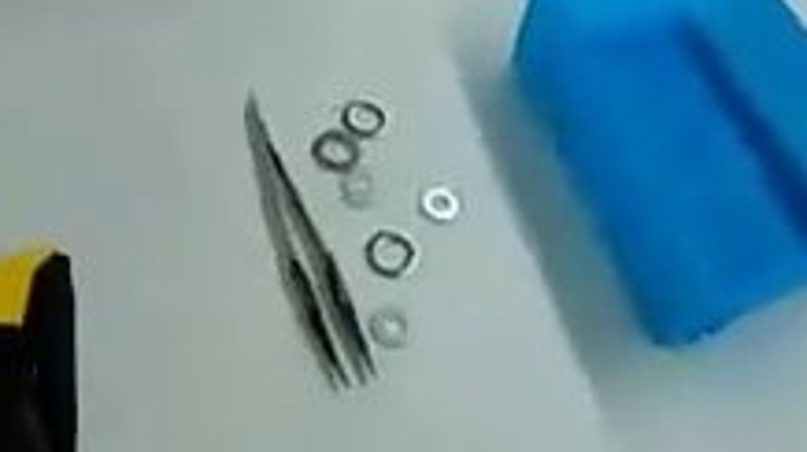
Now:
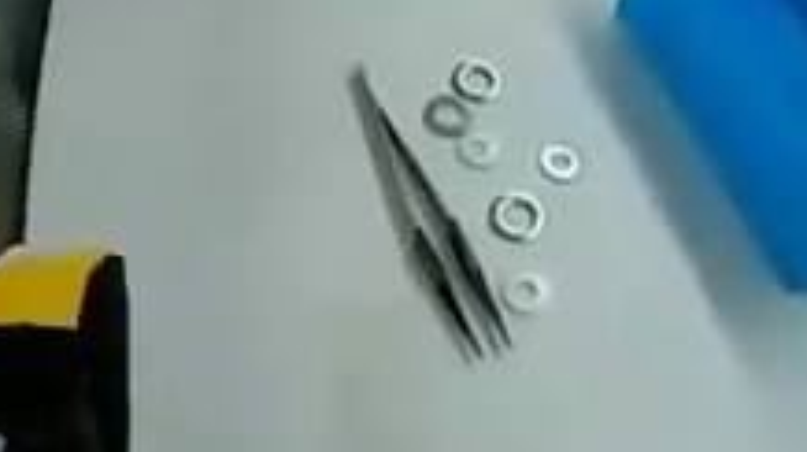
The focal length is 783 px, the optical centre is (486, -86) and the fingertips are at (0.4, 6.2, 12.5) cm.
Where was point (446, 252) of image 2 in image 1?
[320, 284]
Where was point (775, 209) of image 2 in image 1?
[650, 261]
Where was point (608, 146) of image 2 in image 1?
[489, 190]
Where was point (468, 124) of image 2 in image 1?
[355, 160]
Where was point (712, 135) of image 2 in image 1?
[591, 185]
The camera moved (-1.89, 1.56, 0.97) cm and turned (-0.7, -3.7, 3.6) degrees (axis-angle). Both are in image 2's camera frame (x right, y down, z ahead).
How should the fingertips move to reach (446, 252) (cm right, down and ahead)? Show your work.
Match in image 1: (320, 284)
Lens distortion: too large to triangulate
Estimated depth ~ 23.9 cm
Right of the camera ~ -1.3 cm
Down from the camera ~ 11.1 cm
Offset = (right, down, depth) - fingertips = (-1.3, 11.1, 23.9) - (0.4, 6.2, 12.5) = (-1.7, 4.9, 11.4) cm
If I closed now, would that point be between the fingertips? no
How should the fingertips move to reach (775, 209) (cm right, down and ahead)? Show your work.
Match in image 1: (650, 261)
Lens distortion: too large to triangulate
Estimated depth ~ 24.5 cm
Right of the camera ~ 10.0 cm
Down from the camera ~ 10.2 cm
Offset = (right, down, depth) - fingertips = (10.0, 10.2, 24.5) - (0.4, 6.2, 12.5) = (9.6, 4.0, 12.0) cm
If I closed now, would that point be between the fingertips? no
